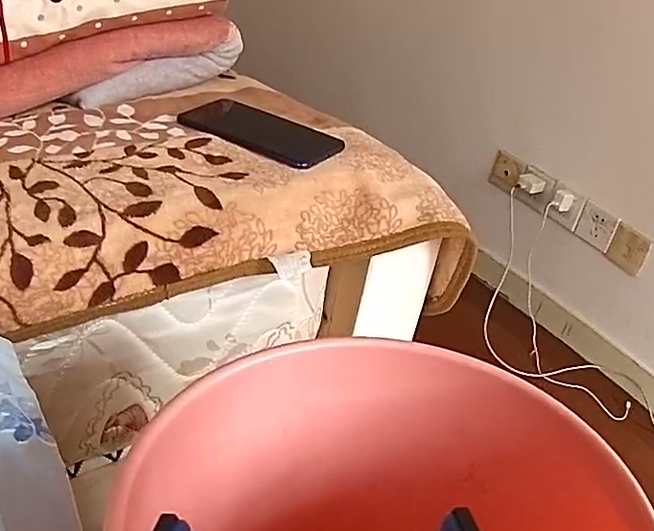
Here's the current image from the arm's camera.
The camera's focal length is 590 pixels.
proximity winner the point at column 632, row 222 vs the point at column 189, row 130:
the point at column 189, row 130
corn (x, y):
not visible
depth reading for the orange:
no orange in this image
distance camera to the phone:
21.3 inches
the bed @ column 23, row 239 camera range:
14.1 inches
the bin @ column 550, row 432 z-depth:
10.4 inches
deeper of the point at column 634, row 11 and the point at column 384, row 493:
the point at column 634, row 11
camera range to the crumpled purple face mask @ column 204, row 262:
no crumpled purple face mask in view
